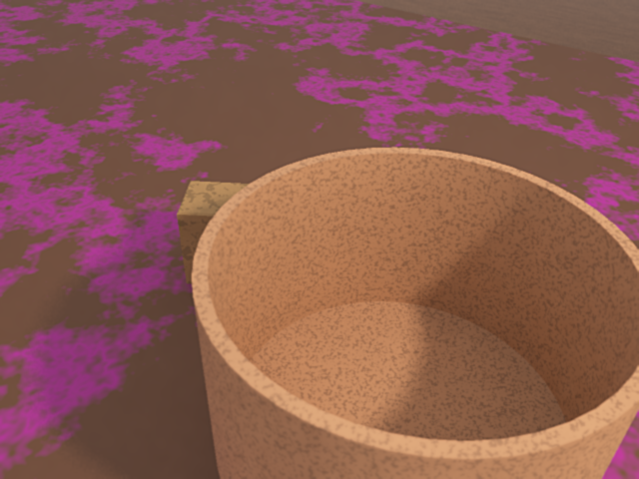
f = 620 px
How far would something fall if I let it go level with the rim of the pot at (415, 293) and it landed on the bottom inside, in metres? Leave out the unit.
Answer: 0.077
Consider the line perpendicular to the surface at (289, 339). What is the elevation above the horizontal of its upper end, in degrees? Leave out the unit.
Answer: 90
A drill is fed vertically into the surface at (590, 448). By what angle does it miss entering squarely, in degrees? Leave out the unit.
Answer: 90
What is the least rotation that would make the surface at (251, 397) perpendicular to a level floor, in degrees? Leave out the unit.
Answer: 0
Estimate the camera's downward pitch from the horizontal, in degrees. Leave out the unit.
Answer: 37
